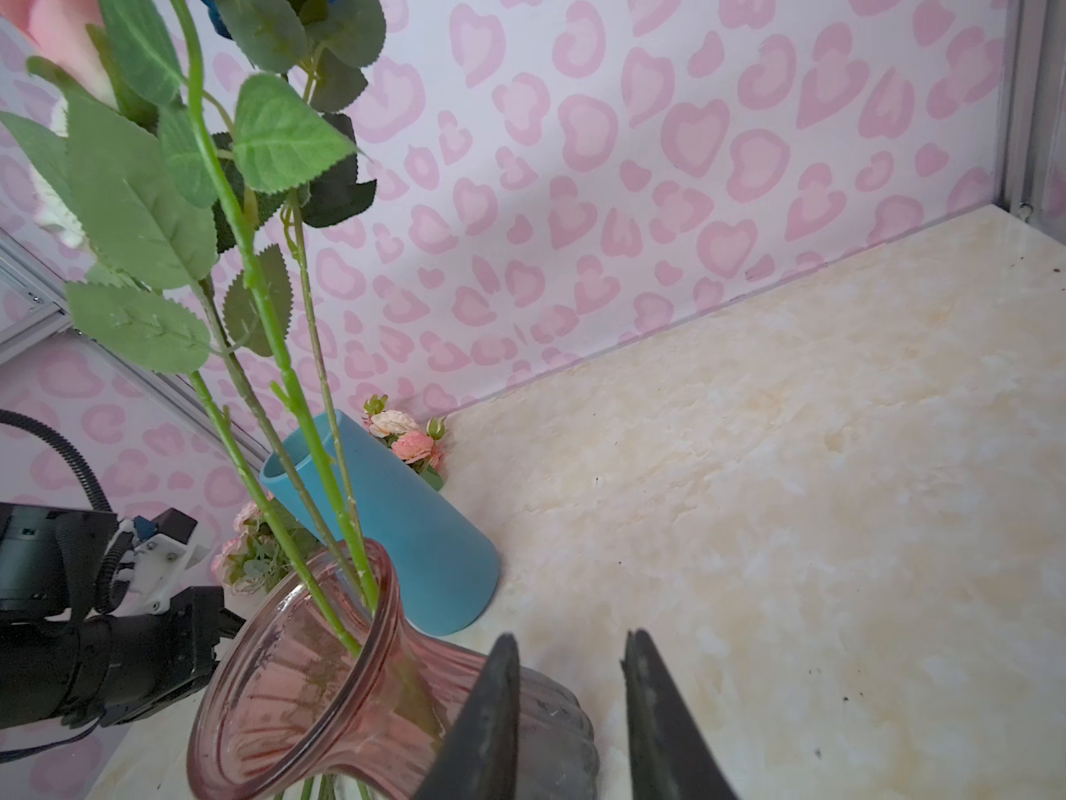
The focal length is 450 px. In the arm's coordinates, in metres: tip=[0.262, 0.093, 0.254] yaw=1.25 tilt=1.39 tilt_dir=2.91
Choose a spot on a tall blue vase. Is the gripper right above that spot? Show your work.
Tall blue vase: at (410, 541)
Spot straight below the gripper: below the image
Offset right in the image ≈ -0.208 m
Offset up in the image ≈ 0.181 m
Image right, in the arm's axes = (cos(yaw), sin(yaw)) = (cos(1.25), sin(1.25)) = (0.315, 0.949)
Image up, in the arm's axes = (-sin(yaw), cos(yaw)) = (-0.949, 0.315)
Move = offset right × image right + offset up × image up = -0.208 × (0.315, 0.949) + 0.181 × (-0.949, 0.315) = (-0.237, -0.140) m
New position = tip + move = (0.262, 0.093) + (-0.237, -0.140) = (0.025, -0.047) m
Length of the move = √((-0.237)² + (-0.140)²) = 0.275 m
Lined up (within 0.02 m)? 0.275 ≥ 0.02, so no
